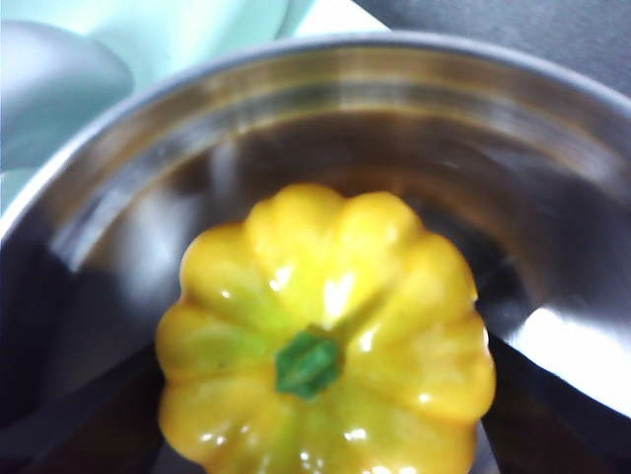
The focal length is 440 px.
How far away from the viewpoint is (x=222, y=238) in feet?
0.306

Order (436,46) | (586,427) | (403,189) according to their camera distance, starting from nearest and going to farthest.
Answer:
(586,427)
(436,46)
(403,189)

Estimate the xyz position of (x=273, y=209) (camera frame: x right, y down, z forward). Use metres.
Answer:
(-0.010, -0.005, 0.094)

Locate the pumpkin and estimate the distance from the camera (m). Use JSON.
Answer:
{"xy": [325, 346], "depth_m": 0.082}

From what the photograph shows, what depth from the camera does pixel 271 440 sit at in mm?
80

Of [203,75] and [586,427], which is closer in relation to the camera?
[586,427]

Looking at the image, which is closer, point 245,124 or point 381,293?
point 381,293

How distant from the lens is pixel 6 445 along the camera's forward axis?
2.77 inches

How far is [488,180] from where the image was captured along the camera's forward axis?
13.3 centimetres

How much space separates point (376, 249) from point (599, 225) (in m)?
0.075

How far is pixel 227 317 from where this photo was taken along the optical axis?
8.8cm

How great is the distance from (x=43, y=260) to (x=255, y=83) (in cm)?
6.5

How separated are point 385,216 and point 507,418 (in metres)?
0.051

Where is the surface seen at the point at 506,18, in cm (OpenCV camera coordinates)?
(8.2, -9.7, 19.9)

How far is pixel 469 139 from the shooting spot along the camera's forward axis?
0.126m

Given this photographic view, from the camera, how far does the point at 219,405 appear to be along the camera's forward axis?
3.25 inches

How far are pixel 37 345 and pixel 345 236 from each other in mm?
76

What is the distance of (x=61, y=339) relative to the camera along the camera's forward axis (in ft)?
0.357
